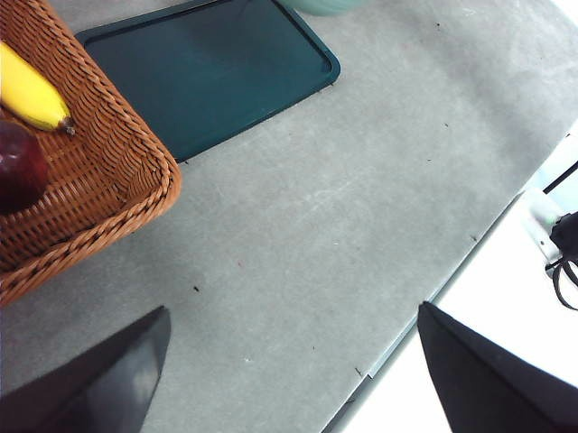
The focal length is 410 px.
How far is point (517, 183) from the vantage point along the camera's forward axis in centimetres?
54.5

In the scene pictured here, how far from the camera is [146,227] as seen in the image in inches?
13.76

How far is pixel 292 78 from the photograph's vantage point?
47.7 cm

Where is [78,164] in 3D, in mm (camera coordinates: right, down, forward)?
(-180, -43, 341)

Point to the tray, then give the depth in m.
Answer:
(209, 72), 0.438 m

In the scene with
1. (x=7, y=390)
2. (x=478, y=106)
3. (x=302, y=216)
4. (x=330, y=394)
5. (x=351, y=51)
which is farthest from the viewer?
(x=478, y=106)

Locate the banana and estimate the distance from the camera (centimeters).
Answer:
(32,89), 31.1 centimeters

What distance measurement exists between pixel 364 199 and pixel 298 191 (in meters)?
0.076

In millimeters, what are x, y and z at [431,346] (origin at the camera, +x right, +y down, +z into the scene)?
(36, 35, 110)

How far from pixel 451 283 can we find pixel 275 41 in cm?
34.4

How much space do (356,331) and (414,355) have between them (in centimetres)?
6.1

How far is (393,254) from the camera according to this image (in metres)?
0.427

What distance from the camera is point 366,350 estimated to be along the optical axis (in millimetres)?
373

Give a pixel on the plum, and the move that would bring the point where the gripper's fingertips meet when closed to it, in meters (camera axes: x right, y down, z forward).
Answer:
[18, 167], offset (-0.184, -0.063, 0.149)

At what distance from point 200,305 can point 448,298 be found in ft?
0.832

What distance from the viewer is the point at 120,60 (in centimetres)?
40.5

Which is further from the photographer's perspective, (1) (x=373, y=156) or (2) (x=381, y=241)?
(1) (x=373, y=156)

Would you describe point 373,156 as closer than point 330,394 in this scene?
No

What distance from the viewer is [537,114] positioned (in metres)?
0.630

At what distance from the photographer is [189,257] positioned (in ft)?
1.155

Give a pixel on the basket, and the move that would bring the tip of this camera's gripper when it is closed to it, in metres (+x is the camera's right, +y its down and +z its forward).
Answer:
[90, 198], offset (-0.167, -0.045, 0.212)
